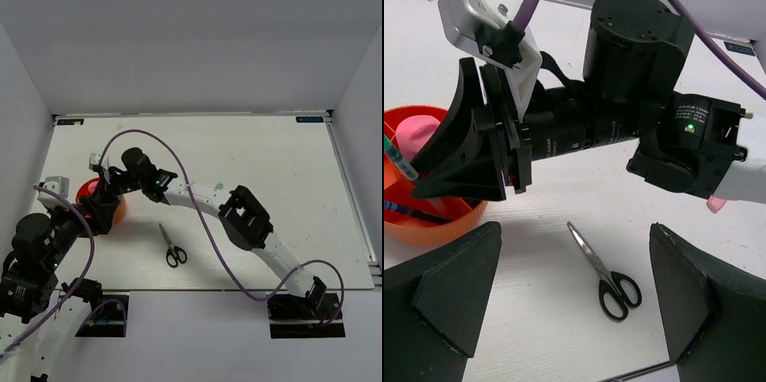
the black-handled scissors at (603, 271) left/right of gripper = right
gripper advance to level with the black-handled scissors at (603, 271) = 118 millimeters
